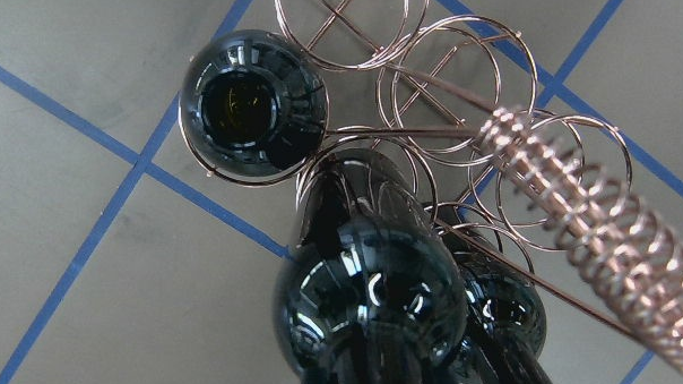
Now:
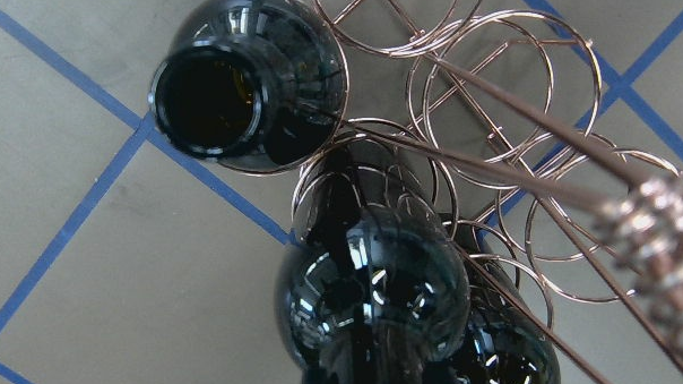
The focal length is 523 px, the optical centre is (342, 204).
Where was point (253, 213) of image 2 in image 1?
[247, 229]
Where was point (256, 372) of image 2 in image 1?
[262, 377]
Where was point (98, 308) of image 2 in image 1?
[111, 333]
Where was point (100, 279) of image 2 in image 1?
[111, 305]
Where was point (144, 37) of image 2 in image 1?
[136, 82]
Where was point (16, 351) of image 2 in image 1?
[36, 383]
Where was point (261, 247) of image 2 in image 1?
[257, 259]
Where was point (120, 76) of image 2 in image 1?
[117, 118]
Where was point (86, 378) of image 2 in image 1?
out of view
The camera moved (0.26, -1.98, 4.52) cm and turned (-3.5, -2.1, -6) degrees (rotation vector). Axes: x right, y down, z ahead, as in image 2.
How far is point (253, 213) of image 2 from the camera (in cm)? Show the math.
Match in image 1: (247, 229)
Lens distortion: small
With the camera's turn undone = (247, 229) rotated by (3.5, 2.1, 6) degrees = (266, 188)
Parallax in y = 188 - 213 = -25 px
Pixels from centre = 188 - 204 = -16 px
Depth = (focal length * move down - pixels from centre * move ahead) / parallax = (523 * (-1.98) - (-16) * 4.52) / (-25) = (-1035.54 - (-72.32)) / (-25) = -963.22 / (-25) = 38.5 cm
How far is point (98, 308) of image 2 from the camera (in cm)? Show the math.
Match in image 1: (111, 333)
Lens distortion: small
With the camera's turn undone = (111, 333) rotated by (3.5, 2.1, 6) degrees = (126, 275)
Parallax in y = 275 - 308 = -33 px
Pixels from centre = 275 - 204 = 71 px
Depth = (focal length * move down - pixels from centre * move ahead) / parallax = (523 * (-1.98) - 71 * 4.52) / (-33) = (-1035.54 - 320.92) / (-33) = -1356.46 / (-33) = 41.1 cm
